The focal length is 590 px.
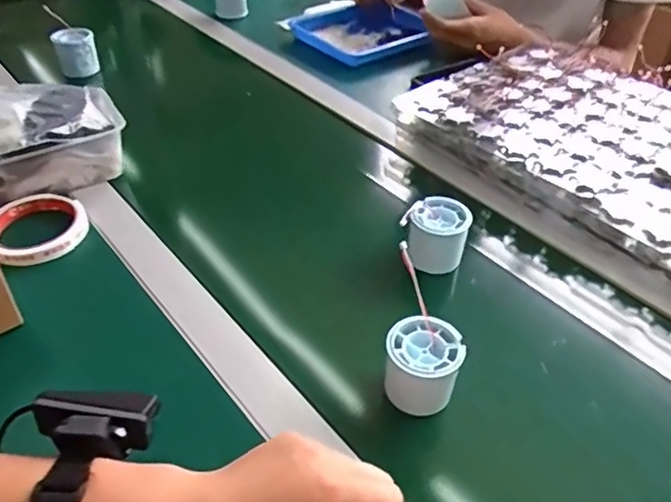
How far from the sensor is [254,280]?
1.70 meters

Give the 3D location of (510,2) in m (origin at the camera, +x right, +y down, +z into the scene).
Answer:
(0.335, -0.474, 1.118)

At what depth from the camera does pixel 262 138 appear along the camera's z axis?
55.86 inches

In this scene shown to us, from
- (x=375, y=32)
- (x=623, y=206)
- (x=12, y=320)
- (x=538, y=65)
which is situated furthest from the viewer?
(x=375, y=32)

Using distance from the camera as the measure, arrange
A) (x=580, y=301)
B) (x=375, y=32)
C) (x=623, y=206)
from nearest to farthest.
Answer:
1. (x=623, y=206)
2. (x=580, y=301)
3. (x=375, y=32)

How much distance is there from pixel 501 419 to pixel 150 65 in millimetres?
1464

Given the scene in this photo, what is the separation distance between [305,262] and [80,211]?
1132 mm

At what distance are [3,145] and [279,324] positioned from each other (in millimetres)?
1293

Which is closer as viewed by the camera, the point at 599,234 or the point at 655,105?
the point at 599,234

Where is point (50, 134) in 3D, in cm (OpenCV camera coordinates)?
(-27.0, -11.0, 55.7)

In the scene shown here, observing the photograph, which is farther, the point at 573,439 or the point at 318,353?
the point at 318,353

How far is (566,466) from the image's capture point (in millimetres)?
649

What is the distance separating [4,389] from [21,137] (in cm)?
22.7

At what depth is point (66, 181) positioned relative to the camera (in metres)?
0.61

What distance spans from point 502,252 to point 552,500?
0.28 metres

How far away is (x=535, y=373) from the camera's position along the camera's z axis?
25.22 inches

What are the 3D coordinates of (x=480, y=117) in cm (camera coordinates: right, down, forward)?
(16.7, -15.4, 67.2)

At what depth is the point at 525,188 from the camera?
619 millimetres

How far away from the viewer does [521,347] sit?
640mm

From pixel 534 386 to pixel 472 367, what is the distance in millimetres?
70

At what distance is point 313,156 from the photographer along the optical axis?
4.813ft

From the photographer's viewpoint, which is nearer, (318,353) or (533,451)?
(533,451)

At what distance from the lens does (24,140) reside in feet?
1.81
